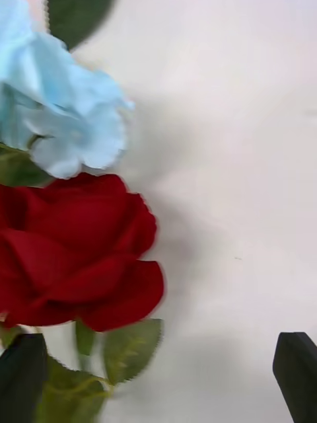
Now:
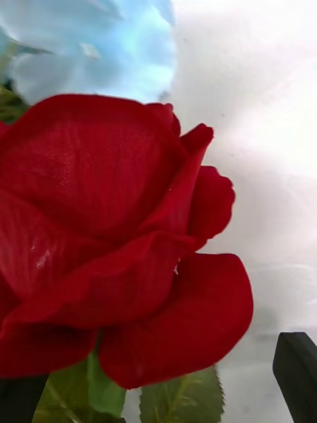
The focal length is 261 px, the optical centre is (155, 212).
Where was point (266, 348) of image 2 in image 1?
[168, 331]
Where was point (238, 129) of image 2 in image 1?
[169, 183]
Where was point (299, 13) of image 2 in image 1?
[216, 113]
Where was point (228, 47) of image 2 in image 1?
[170, 128]
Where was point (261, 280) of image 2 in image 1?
[171, 285]
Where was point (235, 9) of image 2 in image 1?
[177, 104]
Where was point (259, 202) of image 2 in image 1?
[175, 234]
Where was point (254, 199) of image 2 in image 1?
[173, 231]
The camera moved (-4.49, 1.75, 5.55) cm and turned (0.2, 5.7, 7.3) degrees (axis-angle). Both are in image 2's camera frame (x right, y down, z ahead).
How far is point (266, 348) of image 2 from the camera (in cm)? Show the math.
Match in image 1: (168, 331)
Lens distortion: small
With the camera's turn undone = (168, 331) rotated by (-0.2, -5.7, -7.3) degrees = (157, 331)
Shift in x = 157 - 266 = -109 px
Pixels from centre = 157 - 155 = 2 px
Depth = (focal length × move right - pixels from centre × move ahead) / shift = (261 × (-4.49) - 2 × 5.55) / (-109) = (-1171.89 - 11.1) / (-109) = -1182.99 / (-109) = 10.9 cm
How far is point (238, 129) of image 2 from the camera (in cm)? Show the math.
Match in image 1: (169, 183)
Lens distortion: small
With the camera's turn undone = (169, 183) rotated by (-0.2, -5.7, -7.3) degrees = (139, 184)
Shift in x = 139 - 238 = -99 px
Pixels from centre = 139 - 155 = -16 px
Depth = (focal length × move right - pixels from centre × move ahead) / shift = (261 × (-4.49) - (-16) × 5.55) / (-99) = (-1171.89 - (-88.8)) / (-99) = -1083.09 / (-99) = 10.9 cm
